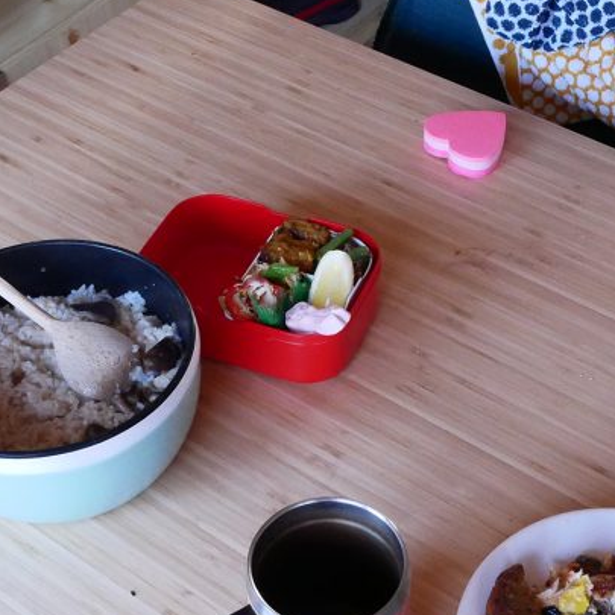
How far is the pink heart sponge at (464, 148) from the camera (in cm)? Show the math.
Edge pixels: (423, 141), (505, 141)
Actual size ≈ 7.8 cm
Apparent size = 505 − 423 = 82 px
Focal length ≈ 1250 px
Depth = focal length × actual size ÷ apparent size = 1250 × 7.8 ÷ 82 = 118.9 cm
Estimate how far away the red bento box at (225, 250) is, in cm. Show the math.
Edge pixels: (140, 251), (374, 314)
Actual size ≈ 20.9 cm
Apparent size = √((374 − 140)² + (314 − 251)²) = 242 px
Depth = focal length × actual size ÷ apparent size = 1250 × 20.9 ÷ 242 = 108.0 cm
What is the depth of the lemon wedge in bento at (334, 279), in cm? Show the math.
Edge pixels: (332, 250), (332, 308)
Actual size ≈ 4.7 cm
Apparent size = 308 − 250 = 58 px
Depth = focal length × actual size ÷ apparent size = 1250 × 4.7 ÷ 58 = 101.3 cm
